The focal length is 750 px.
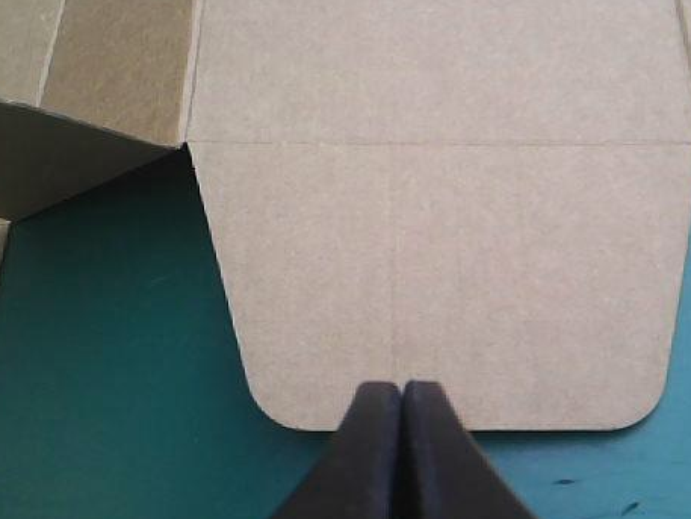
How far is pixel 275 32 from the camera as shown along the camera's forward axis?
0.29m

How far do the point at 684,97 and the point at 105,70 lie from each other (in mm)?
230

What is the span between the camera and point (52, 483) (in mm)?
263

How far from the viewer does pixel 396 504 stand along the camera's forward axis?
10.2 cm

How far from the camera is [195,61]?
0.934 ft

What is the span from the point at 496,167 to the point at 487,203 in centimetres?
1.5

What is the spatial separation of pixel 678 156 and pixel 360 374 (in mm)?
134

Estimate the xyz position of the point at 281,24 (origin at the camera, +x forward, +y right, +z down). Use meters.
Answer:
(0.291, -0.025, -0.091)

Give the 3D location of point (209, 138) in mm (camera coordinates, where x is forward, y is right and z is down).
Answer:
(268, -48, -43)

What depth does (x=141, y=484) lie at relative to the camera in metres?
0.26

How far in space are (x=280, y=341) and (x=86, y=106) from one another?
0.484 ft

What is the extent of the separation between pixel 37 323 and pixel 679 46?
263 millimetres

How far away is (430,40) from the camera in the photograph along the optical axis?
28.6 cm

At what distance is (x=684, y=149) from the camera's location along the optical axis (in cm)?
25.5

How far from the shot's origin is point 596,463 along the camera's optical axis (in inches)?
8.76

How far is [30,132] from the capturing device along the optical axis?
0.771 ft

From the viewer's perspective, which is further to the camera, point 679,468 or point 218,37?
point 218,37

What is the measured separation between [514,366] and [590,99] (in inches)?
4.23

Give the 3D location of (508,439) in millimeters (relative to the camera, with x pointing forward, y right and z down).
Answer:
(231, 51, 56)
